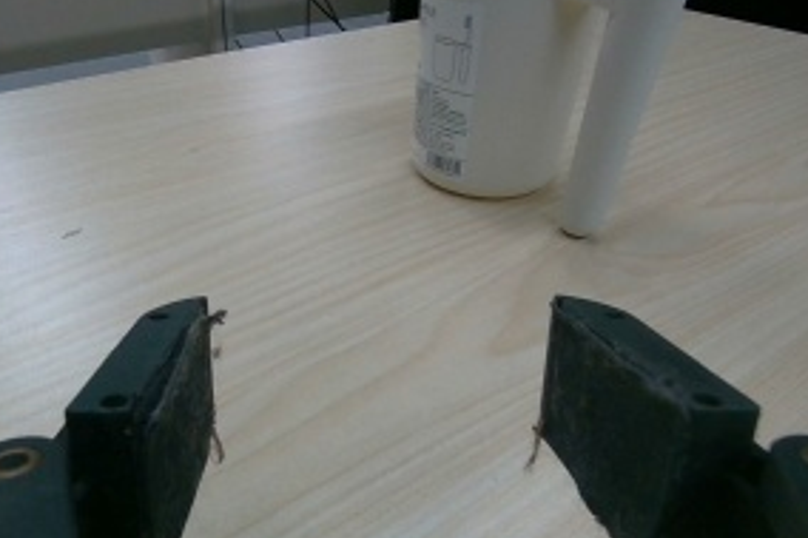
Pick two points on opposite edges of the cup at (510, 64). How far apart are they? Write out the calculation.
True size ≈ 9.5 cm
Edge pixels: (422, 32), (641, 113)
Size in pixels = √((641 - 422)² + (113 - 32)²) = 233 px
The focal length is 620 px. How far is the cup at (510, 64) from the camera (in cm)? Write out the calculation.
Distance = focal length · true size / size in pixels = 620 · 9.5 / 233 = 25.3 cm
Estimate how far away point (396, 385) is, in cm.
19.1
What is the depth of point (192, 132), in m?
0.344
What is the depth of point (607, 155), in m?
0.240
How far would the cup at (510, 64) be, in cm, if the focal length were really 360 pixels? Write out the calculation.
Distance = focal length · true size / size in pixels = 360 · 9.5 / 233 = 14.7 cm
